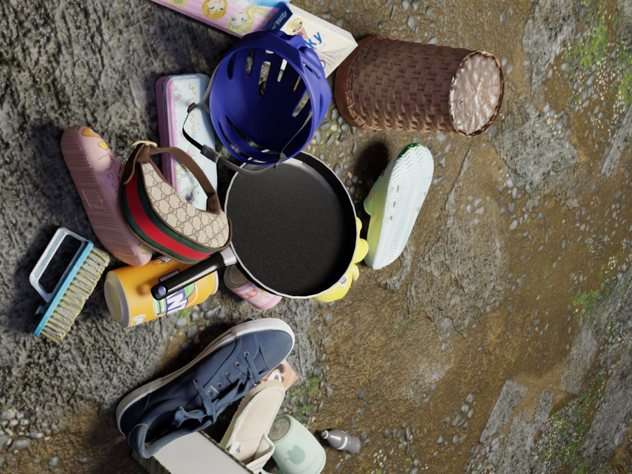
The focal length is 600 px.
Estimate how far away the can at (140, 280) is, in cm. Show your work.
Edge pixels: (106, 303), (217, 272)
Real size across the line of sight ≈ 15.8 cm
Apparent size = sqrt((217 - 106)^2 + (303 - 272)^2) = 115 px
Distance from the camera = focal length * real size / apparent size = 600 * 15.8 / 115 = 82.4 cm
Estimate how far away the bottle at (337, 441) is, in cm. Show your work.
Edge pixels: (320, 432), (360, 448)
Real size across the line of sight ≈ 8.5 cm
Apparent size = sqrt((360 - 320)^2 + (448 - 432)^2) = 43 px
Distance from the camera = focal length * real size / apparent size = 600 * 8.5 / 43 = 118.6 cm
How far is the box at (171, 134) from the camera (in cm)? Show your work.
Edge pixels: (183, 74), (194, 207)
Real size across the line of sight ≈ 18.2 cm
Apparent size = sqrt((194 - 183)^2 + (207 - 74)^2) = 133 px
Distance from the camera = focal length * real size / apparent size = 600 * 18.2 / 133 = 82.1 cm
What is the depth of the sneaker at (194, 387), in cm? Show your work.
Edge pixels: (126, 438), (292, 331)
Real size across the line of sight ≈ 28.8 cm
Apparent size = sqrt((292 - 126)^2 + (438 - 331)^2) = 197 px
Distance from the camera = focal length * real size / apparent size = 600 * 28.8 / 197 = 87.7 cm
